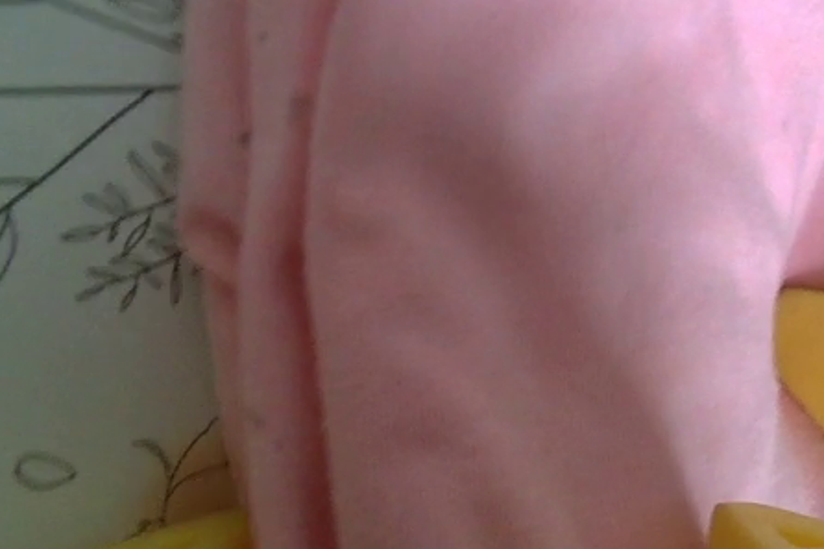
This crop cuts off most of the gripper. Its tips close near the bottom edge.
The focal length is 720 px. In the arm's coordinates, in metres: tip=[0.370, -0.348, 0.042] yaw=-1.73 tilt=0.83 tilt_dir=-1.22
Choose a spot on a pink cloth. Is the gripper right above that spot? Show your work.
Pink cloth: at (540, 97)
Spot straight below the gripper: (489, 538)
Gap right in the picture ≈ -0.001 m
Gap up in the picture ≈ 0.055 m
Picture right, in the arm's axes = (cos(yaw), sin(yaw)) = (cos(-1.73), sin(-1.73)) = (-0.159, -0.987)
Picture up, in the arm's axes = (-sin(yaw), cos(yaw)) = (0.987, -0.159)
Move = gap right * picture right + gap up * picture up = -0.001 * (-0.159, -0.987) + 0.055 * (0.987, -0.159) = (0.054, -0.008) m
Target = tip + move = (0.370, -0.348) + (0.054, -0.008) = (0.424, -0.356) m
Distance to move = sqrt(0.054^2 + (-0.008)^2) = 0.055 m
Lined up (within 0.02 m)? 0.055 >= 0.02, so no
